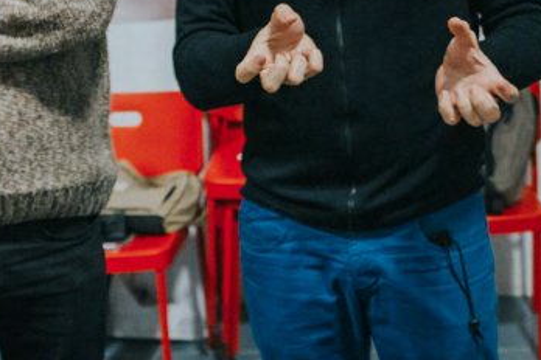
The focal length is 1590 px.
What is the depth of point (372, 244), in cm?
264.6
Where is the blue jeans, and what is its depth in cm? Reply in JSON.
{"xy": [380, 306], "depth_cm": 269.8}
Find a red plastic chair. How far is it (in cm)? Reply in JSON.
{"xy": [157, 152], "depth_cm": 428.7}
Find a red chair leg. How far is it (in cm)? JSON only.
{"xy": [165, 339], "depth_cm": 399.4}
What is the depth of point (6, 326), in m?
2.743
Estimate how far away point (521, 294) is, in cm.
479.6
